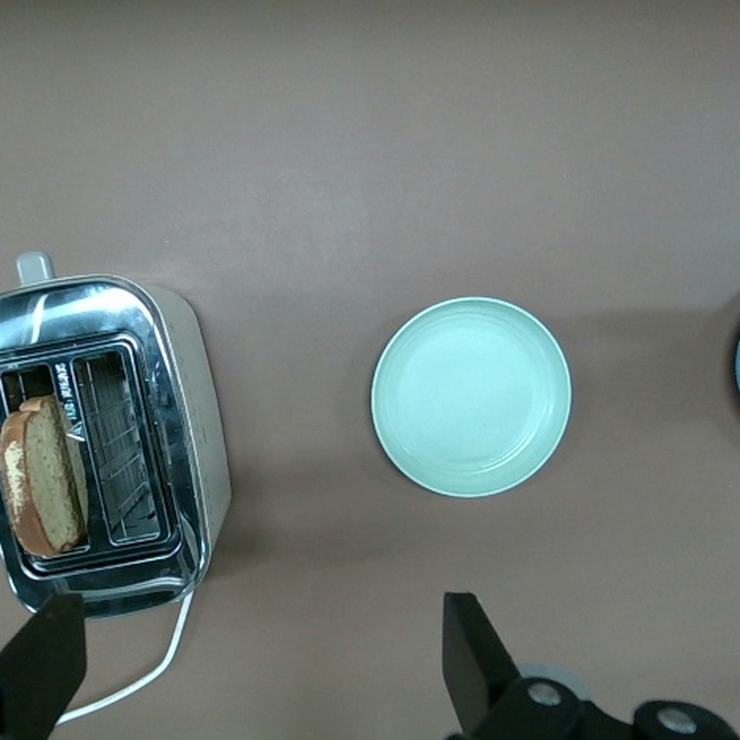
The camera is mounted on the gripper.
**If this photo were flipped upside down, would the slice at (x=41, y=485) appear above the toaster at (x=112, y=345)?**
yes

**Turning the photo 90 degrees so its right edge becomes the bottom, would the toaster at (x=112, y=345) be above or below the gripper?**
above

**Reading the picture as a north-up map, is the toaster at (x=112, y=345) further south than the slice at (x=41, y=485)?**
no

